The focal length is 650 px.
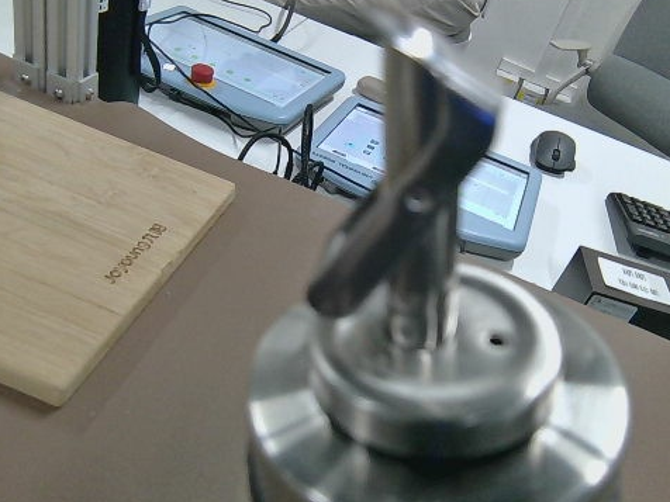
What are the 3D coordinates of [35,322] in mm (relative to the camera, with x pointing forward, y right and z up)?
(382, -173, -42)

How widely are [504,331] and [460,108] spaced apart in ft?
0.21

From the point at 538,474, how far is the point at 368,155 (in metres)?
0.69

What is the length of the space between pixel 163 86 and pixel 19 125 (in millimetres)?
332

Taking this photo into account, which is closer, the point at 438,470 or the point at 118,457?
the point at 438,470

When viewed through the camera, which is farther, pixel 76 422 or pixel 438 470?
pixel 76 422

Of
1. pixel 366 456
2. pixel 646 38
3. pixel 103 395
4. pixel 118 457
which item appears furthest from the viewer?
pixel 646 38

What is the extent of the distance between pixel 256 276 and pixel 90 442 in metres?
0.17

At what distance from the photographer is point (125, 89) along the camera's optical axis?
71.2 centimetres

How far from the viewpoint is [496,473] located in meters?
0.15

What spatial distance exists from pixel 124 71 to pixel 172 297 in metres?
0.35

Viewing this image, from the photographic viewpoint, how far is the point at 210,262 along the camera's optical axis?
483 millimetres

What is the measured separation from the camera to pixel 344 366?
15.9cm

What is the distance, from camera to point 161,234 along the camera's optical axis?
0.47 metres

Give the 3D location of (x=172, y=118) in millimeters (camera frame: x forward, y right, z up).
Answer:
(816, -201, 164)

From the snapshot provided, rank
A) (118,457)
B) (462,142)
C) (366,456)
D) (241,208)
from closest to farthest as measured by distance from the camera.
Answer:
1. (462,142)
2. (366,456)
3. (118,457)
4. (241,208)

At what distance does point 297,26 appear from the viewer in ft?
3.84

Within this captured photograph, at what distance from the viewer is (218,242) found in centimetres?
50.2

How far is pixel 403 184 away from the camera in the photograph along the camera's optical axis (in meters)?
0.14

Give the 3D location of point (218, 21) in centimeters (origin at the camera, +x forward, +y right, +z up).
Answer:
(101.8, -17.9, 35.5)

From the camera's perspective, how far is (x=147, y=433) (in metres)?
0.36

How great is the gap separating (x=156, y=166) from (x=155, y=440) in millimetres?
244

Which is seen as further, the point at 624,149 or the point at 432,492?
the point at 624,149
